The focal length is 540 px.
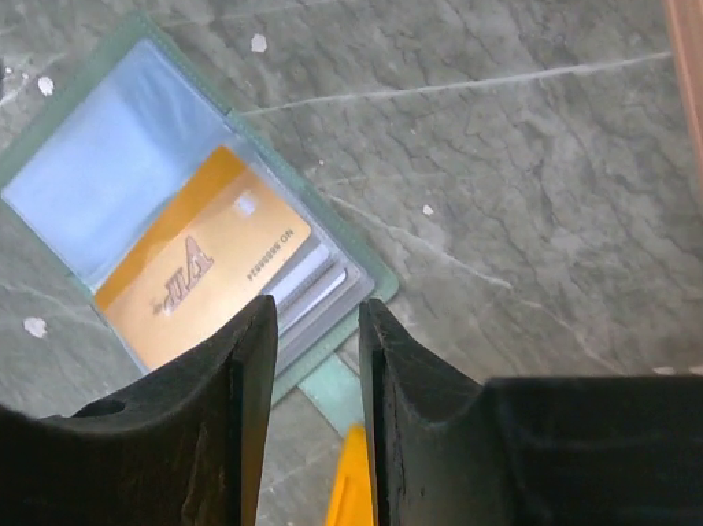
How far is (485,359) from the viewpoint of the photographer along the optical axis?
0.754 feet

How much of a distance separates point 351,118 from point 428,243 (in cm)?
6.0

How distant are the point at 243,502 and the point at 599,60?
0.206 meters

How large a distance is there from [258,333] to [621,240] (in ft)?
0.550

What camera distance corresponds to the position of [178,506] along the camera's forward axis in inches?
2.29

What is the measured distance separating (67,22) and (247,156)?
101 mm

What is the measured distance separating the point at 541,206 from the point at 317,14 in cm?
12.0

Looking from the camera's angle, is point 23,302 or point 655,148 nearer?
point 655,148

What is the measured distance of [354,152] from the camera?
0.726ft

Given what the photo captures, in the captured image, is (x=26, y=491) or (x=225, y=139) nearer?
(x=26, y=491)

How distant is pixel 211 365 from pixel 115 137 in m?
0.157

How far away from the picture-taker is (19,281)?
0.237m

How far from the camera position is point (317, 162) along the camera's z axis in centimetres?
22.3

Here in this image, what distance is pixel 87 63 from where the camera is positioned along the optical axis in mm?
222

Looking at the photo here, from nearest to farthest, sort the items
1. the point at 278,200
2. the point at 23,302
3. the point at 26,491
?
1. the point at 26,491
2. the point at 278,200
3. the point at 23,302

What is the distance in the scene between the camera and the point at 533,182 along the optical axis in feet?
0.719

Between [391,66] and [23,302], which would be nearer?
[391,66]

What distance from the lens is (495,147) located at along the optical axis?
8.59 inches

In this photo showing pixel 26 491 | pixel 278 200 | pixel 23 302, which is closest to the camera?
pixel 26 491

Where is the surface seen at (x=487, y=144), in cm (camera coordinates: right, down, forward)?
(5.5, -4.8, 21.8)

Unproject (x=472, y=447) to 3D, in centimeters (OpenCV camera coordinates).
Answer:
(0.9, 1.4, 4.1)

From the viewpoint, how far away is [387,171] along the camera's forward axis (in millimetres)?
222

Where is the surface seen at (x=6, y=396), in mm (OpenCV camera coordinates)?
(-159, 61, 244)
